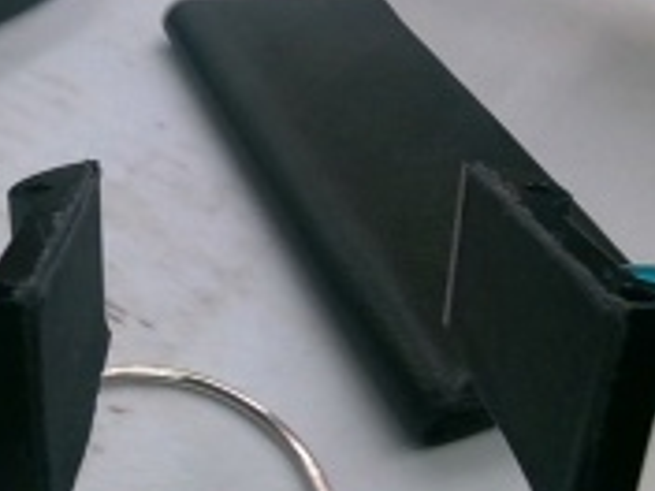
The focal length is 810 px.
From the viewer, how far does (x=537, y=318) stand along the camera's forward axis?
0.093 metres

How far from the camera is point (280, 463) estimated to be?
0.193 meters

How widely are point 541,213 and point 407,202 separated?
0.496ft

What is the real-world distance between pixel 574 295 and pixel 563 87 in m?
0.288

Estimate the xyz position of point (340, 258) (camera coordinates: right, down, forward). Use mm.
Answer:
(3, 3, 227)

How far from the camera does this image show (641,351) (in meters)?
0.081

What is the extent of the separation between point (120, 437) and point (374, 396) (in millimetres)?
67

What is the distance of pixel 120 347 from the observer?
20.3 centimetres

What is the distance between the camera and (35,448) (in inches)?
3.08

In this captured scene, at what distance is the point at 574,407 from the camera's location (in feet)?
0.282

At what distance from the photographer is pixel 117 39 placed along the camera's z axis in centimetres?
30.0

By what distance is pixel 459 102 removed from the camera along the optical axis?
29.6 cm

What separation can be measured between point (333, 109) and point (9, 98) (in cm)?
11.0

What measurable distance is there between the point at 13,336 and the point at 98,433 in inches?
4.69

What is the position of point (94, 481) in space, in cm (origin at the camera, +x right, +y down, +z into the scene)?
(-5.2, 5.3, 17.7)

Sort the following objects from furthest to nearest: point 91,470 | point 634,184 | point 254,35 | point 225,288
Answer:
point 634,184 > point 254,35 > point 225,288 > point 91,470

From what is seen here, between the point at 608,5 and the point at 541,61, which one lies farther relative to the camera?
the point at 608,5

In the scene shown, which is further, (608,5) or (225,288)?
(608,5)

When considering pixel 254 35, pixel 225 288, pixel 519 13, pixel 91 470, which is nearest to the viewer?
pixel 91 470

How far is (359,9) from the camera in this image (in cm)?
32.8

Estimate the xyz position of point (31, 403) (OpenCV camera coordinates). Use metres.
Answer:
(-0.029, 0.016, 0.077)

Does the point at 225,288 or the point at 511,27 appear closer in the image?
the point at 225,288

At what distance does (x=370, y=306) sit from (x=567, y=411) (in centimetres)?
13.0
